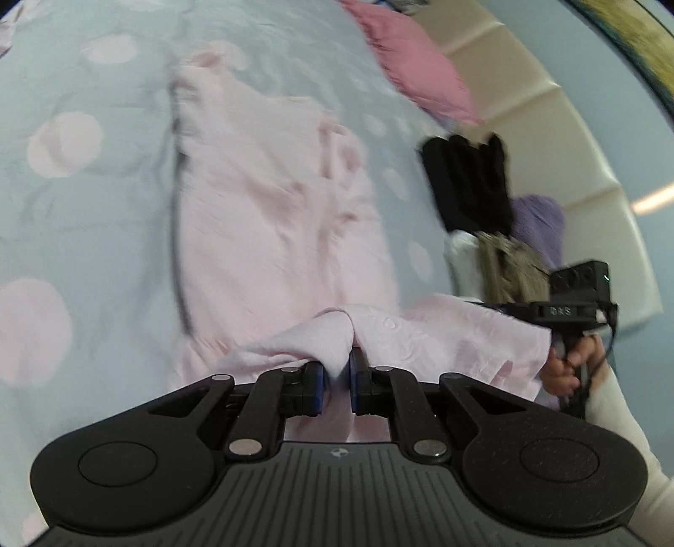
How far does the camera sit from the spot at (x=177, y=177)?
221 millimetres
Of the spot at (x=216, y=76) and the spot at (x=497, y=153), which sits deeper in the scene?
the spot at (x=497, y=153)
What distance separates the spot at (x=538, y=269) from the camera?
518 millimetres
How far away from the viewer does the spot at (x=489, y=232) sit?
586 millimetres
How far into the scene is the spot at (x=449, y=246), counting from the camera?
583 millimetres
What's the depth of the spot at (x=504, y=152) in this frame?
560 millimetres
